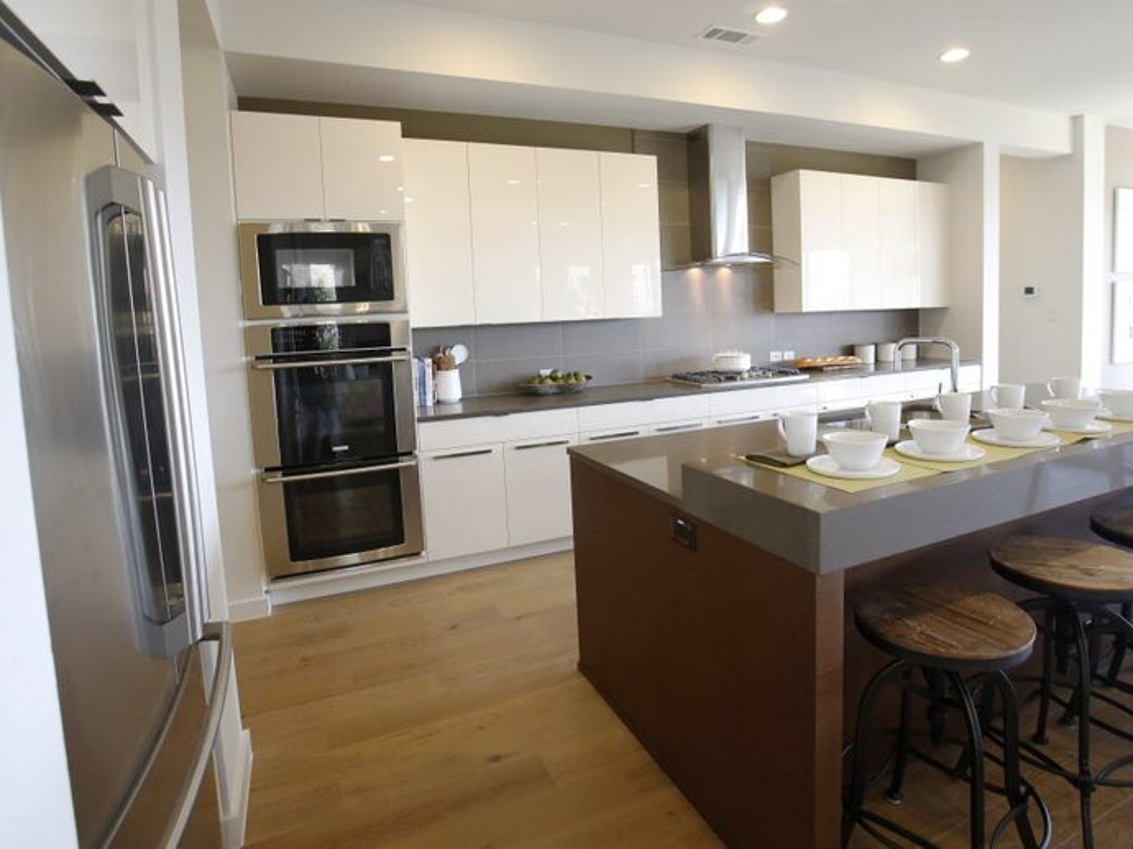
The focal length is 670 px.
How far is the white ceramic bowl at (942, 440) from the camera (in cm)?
170.1
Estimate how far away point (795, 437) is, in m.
1.75
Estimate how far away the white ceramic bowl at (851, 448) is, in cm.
156.0
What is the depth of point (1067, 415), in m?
1.94
